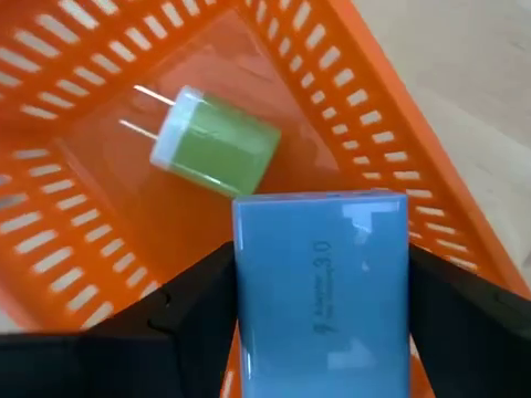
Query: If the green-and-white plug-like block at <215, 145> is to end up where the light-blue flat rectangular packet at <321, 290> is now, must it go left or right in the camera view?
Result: right
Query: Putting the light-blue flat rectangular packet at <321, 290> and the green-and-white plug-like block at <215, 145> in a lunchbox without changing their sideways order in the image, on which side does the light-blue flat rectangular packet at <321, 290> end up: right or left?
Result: right
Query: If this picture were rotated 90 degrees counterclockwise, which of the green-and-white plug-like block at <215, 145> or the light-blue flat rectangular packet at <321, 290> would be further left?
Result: the green-and-white plug-like block
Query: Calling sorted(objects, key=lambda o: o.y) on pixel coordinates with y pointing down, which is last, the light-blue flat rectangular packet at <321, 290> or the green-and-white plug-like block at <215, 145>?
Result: the light-blue flat rectangular packet
